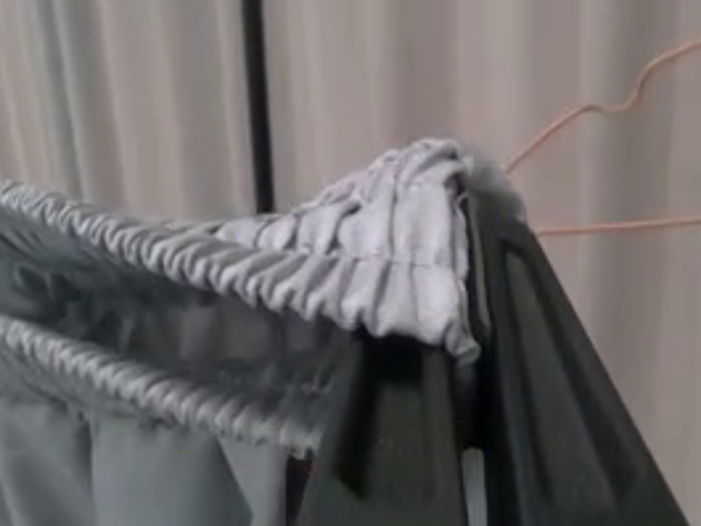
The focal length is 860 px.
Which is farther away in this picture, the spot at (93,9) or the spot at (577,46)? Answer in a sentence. Between the spot at (93,9) and the spot at (577,46), the greater distance from the camera belongs to the spot at (93,9).
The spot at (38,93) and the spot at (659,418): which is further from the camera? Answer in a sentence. Seen from the camera, of the spot at (38,93) and the spot at (659,418) the further one is the spot at (38,93).
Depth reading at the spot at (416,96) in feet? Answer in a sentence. The spot at (416,96) sits 5.0 ft from the camera.
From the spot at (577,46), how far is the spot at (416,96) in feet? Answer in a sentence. The spot at (577,46) and the spot at (416,96) sit about 1.1 ft from each other.
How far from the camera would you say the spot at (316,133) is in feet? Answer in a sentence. The distance between the camera and the spot at (316,133) comes out to 5.6 ft.
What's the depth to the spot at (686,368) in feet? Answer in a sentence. The distance between the camera and the spot at (686,368) comes out to 4.4 ft.
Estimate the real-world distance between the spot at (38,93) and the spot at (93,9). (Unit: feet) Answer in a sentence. The spot at (38,93) and the spot at (93,9) are 1.0 ft apart.
